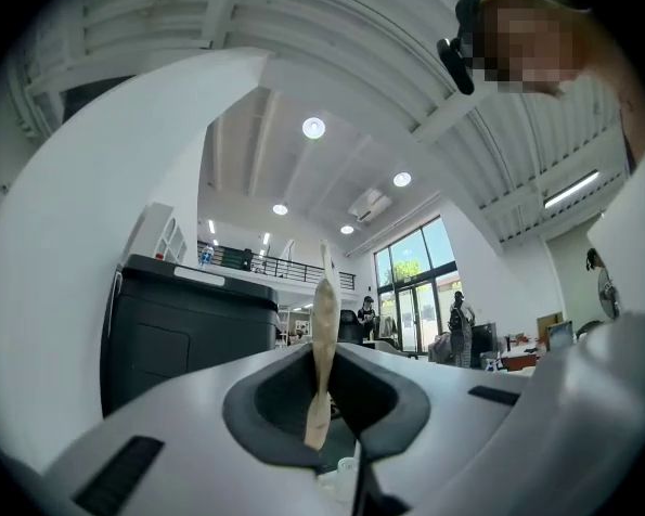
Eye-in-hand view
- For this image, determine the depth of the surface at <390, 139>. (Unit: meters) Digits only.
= 1.18
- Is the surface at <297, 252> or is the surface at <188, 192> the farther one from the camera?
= surface at <297, 252>
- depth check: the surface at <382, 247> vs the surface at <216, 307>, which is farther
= surface at <382, 247>
